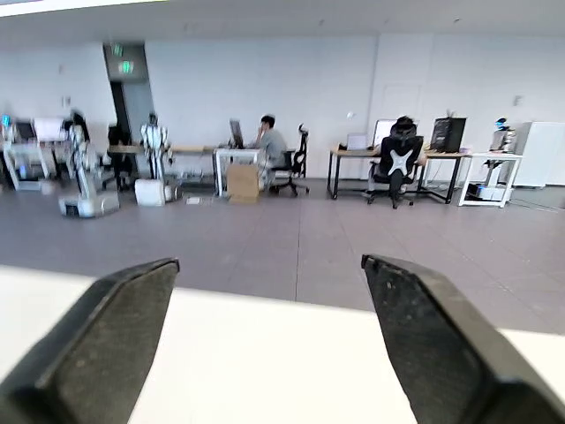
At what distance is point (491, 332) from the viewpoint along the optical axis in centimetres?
5.5

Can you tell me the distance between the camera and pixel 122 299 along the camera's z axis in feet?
0.220

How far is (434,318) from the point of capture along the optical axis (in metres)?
0.061

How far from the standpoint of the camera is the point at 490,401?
49 mm

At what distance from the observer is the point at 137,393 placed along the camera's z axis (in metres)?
0.072

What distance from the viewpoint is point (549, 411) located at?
0.043 m

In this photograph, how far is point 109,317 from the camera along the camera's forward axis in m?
0.062

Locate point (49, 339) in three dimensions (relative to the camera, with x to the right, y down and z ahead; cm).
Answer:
(-4.7, 2.1, 5.5)

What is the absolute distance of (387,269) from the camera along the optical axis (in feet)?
0.271

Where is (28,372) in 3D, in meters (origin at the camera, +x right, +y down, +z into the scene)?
(-0.045, 0.025, 0.047)

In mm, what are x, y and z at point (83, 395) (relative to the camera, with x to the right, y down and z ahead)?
(-39, 32, 53)

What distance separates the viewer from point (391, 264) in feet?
0.269
